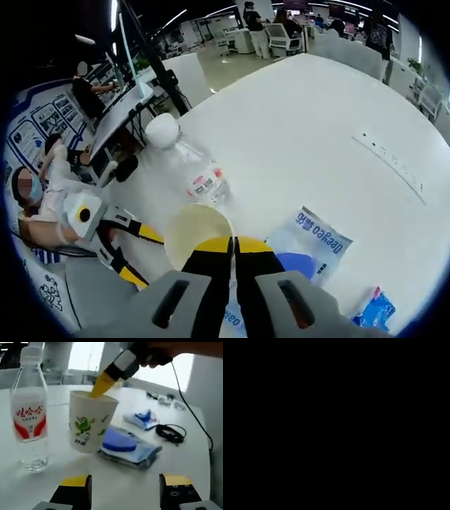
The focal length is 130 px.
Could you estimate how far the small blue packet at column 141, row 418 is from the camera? 0.424 m
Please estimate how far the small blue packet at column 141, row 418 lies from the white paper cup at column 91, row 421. 0.290 m
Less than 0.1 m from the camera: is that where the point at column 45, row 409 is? No
